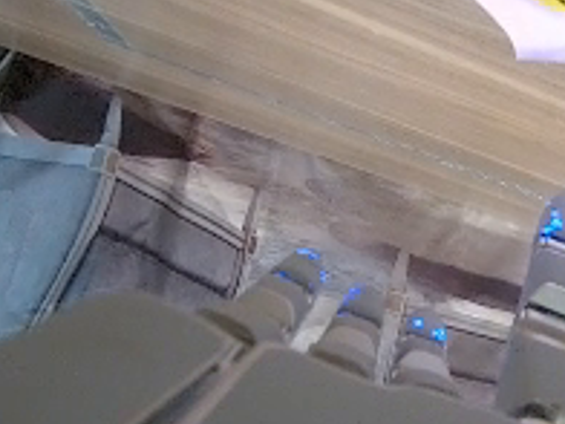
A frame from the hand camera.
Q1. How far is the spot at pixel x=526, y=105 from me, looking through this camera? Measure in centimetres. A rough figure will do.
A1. 30

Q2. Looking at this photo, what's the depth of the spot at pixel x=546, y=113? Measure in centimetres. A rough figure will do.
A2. 30

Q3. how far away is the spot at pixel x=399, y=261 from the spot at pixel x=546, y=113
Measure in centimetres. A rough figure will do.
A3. 47

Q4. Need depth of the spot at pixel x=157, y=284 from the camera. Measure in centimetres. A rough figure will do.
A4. 80

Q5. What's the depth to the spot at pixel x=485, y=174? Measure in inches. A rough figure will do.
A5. 21

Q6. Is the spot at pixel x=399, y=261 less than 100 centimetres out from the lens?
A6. Yes

